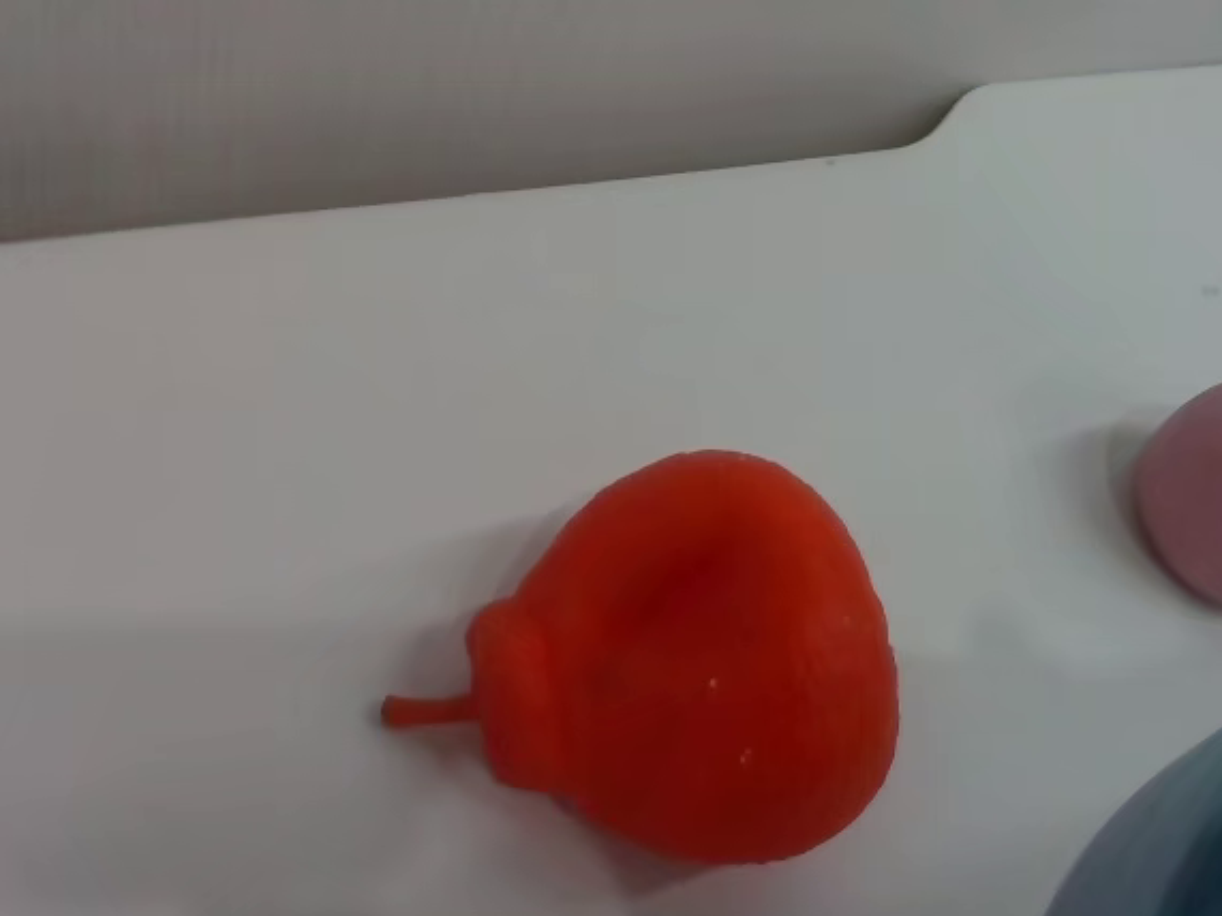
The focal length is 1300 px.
| gripper opening for the red pear-shaped toy fruit located at (696, 653) (cm) | 8.0 |
| lens-to-red pear-shaped toy fruit located at (696, 653) distance (cm) | 23.9 |
